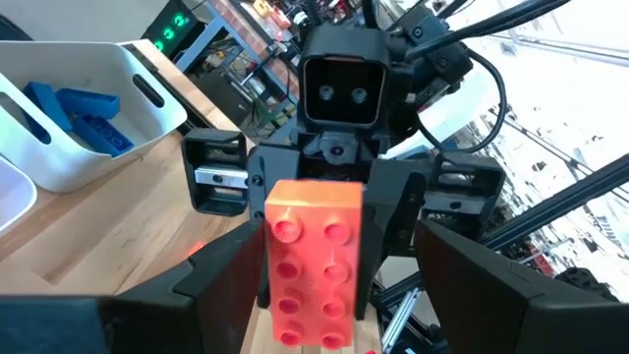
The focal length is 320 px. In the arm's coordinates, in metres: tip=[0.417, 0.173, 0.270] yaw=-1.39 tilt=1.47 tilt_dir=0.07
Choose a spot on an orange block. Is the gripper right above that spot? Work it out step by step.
Orange block: pixel (313, 207)
Going straight down, the gripper lands at: (326, 249)
Offset right in the picture ≈ -0.013 m
Offset up in the picture ≈ 0.007 m
Picture right, in the arm's axes = (cos(yaw), sin(yaw)) = (cos(-1.39), sin(-1.39)) = (0.180, -0.984)
Picture up, in the arm's axes = (-sin(yaw), cos(yaw)) = (0.984, 0.180)
Move = offset right * picture right + offset up * picture up = -0.013 * (0.180, -0.984) + 0.007 * (0.984, 0.180) = (0.005, 0.014) m
Target = tip + move = (0.417, 0.173) + (0.005, 0.014) = (0.422, 0.187) m
Distance to move = sqrt(0.005^2 + 0.014^2) = 0.015 m
Lined up (within 0.02 m)? 0.015 < 0.02, so yes
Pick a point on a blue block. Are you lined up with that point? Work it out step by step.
Blue block: pixel (94, 131)
Going straight down, the gripper lands at: (326, 249)
Offset right in the picture ≈ -0.150 m
Offset up in the picture ≈ 0.276 m
Picture right, in the arm's axes = (cos(yaw), sin(yaw)) = (cos(-1.39), sin(-1.39)) = (0.180, -0.984)
Picture up, in the arm's axes = (-sin(yaw), cos(yaw)) = (0.984, 0.180)
Move = offset right * picture right + offset up * picture up = -0.150 * (0.180, -0.984) + 0.276 * (0.984, 0.180) = (0.245, 0.197) m
Target = tip + move = (0.417, 0.173) + (0.245, 0.197) = (0.662, 0.370) m
Distance to move = sqrt(0.245^2 + 0.197^2) = 0.314 m
Lined up (within 0.02 m)? 0.314 >= 0.02, so no
